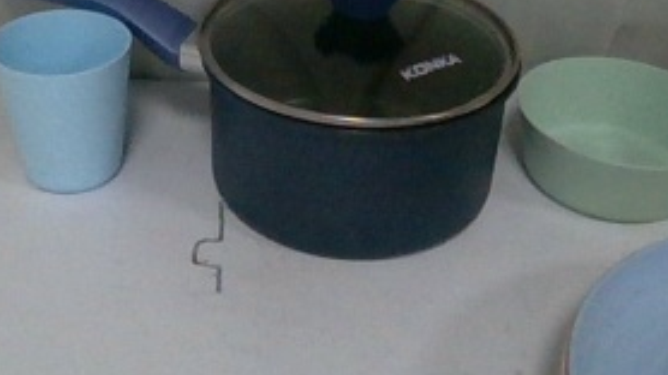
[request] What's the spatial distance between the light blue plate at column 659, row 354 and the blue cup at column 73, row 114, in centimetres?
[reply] Estimated: 30.6 cm.
